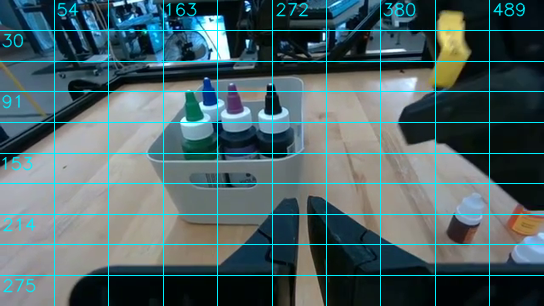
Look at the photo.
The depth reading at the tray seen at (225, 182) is 24.2 cm.
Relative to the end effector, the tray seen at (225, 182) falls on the left.
